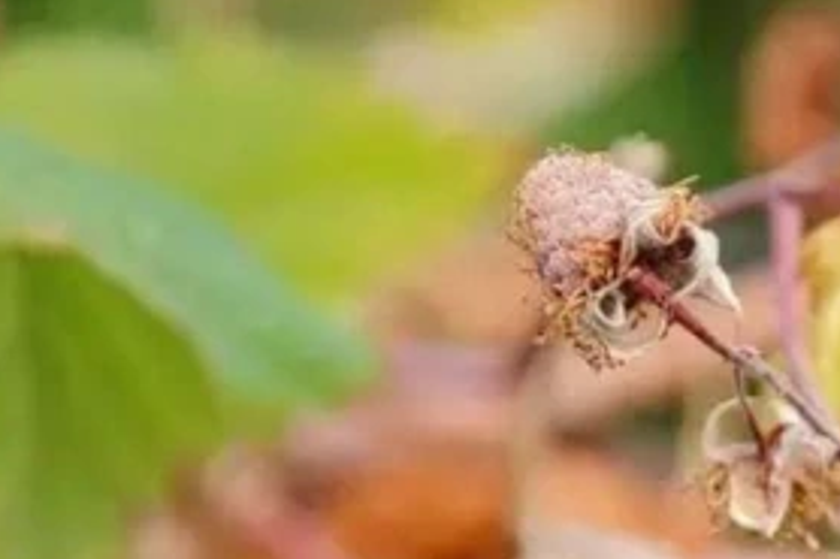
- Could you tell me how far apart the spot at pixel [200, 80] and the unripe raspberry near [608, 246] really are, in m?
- Approximately 0.178 m
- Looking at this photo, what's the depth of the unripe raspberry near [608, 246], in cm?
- Approximately 28.6 cm
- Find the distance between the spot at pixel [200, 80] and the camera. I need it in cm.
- Approximately 45.4 cm
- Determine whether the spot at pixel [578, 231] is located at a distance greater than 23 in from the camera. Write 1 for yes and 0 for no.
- 0
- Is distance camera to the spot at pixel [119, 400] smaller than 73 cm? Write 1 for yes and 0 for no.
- 1
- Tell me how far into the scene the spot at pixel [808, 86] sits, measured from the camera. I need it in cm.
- Approximately 43.9 cm
